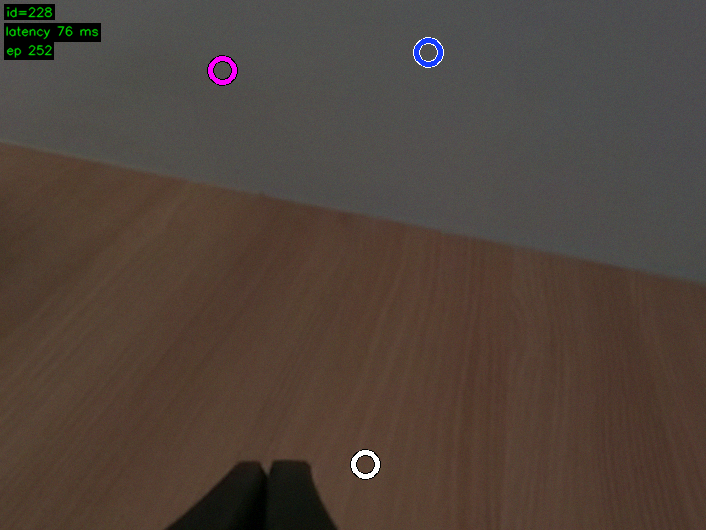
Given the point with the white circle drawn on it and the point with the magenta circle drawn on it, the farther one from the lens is the point with the magenta circle drawn on it.
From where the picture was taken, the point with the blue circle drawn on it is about 0.432 m away.
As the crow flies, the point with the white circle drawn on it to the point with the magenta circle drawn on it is 0.316 m.
